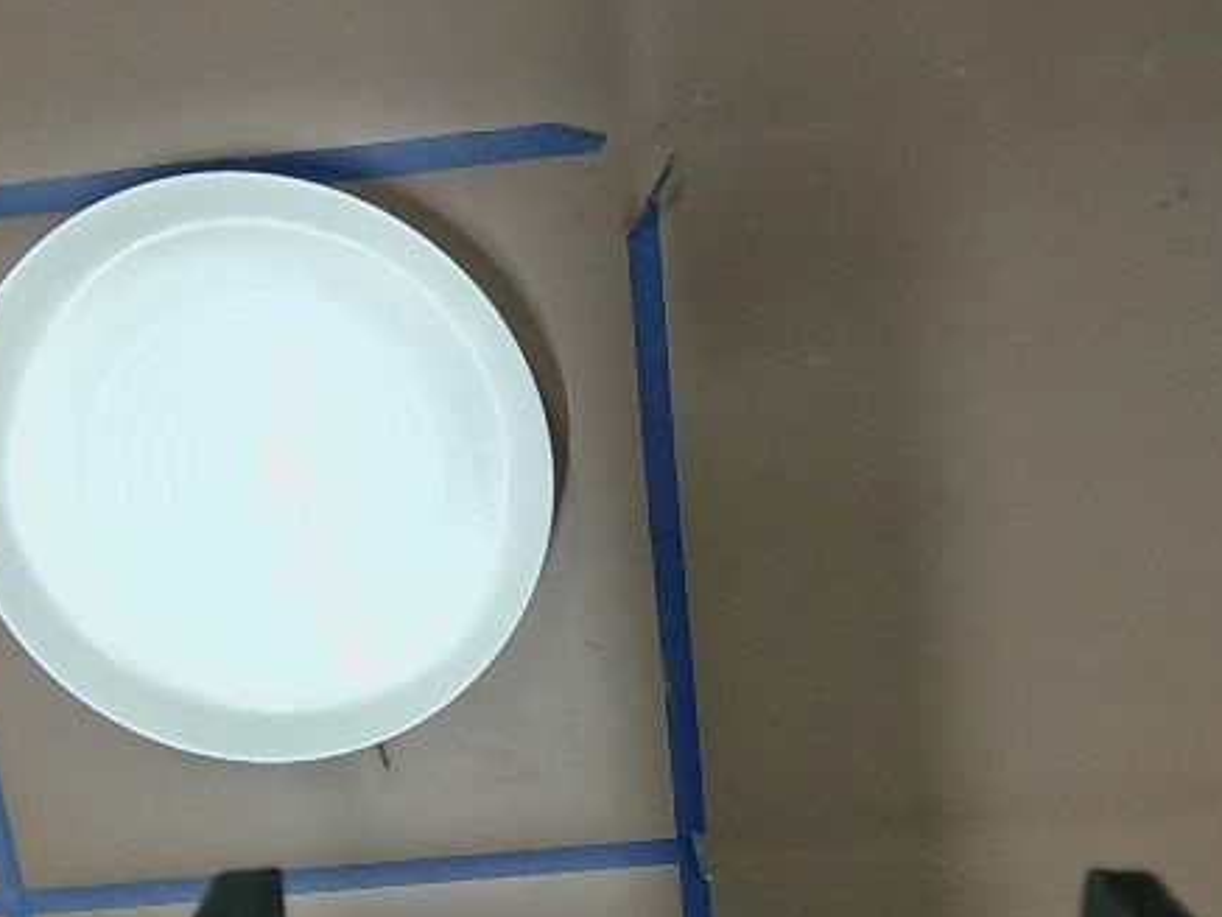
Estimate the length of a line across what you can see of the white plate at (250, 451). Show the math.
True span ≈ 18.4 cm
Edges: (251, 174), (251, 759)
Span in the image = 759 - 174 = 585 px
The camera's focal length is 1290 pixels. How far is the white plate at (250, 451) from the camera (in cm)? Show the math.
Distance from the camera = focal length · true span / span in the image = 1290 · 18.4 / 585 = 40.6 cm
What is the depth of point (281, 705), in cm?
42.0
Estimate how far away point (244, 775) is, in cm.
43.5
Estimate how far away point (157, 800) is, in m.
0.438
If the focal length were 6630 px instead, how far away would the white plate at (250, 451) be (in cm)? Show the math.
Distance from the camera = focal length · true span / span in the image = 6630 · 18.4 / 585 = 208.5 cm
